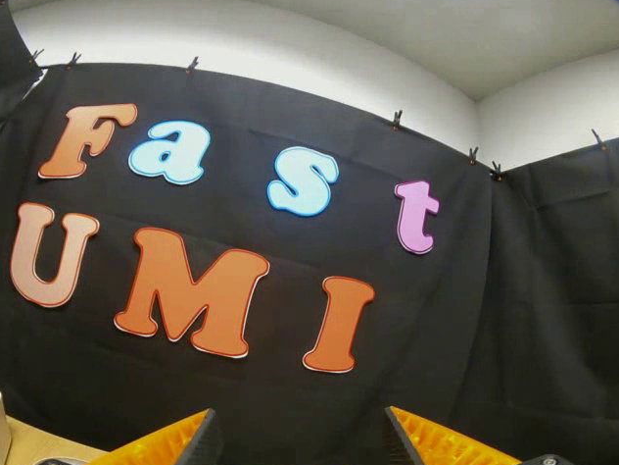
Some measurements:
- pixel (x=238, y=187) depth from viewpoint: 0.829 m
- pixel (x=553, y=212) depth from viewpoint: 0.819 m
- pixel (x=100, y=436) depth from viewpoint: 0.565 m
